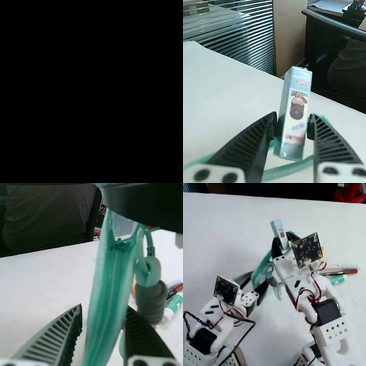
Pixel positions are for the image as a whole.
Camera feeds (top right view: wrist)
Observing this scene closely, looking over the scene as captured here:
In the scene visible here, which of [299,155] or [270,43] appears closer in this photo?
[299,155]

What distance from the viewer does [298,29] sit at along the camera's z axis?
1.314m

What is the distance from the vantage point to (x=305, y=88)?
13.5 centimetres

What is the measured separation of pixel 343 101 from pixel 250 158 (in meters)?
0.668

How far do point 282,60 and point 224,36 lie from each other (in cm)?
47.5

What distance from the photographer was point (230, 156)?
0.090 metres

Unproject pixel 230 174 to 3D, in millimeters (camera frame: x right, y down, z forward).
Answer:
(-18, 35, 74)

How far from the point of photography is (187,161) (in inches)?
12.84

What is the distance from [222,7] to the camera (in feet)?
2.763

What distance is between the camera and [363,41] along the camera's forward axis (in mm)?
437

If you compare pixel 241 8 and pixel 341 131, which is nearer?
pixel 341 131

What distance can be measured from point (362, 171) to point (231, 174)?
0.057 meters

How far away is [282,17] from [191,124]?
3.064 ft

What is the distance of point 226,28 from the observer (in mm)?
898

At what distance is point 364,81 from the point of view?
23.58 inches

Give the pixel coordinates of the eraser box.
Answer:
[295,110]

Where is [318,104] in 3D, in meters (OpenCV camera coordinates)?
(0.120, 0.035, 0.464)

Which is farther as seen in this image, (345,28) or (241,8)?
(241,8)
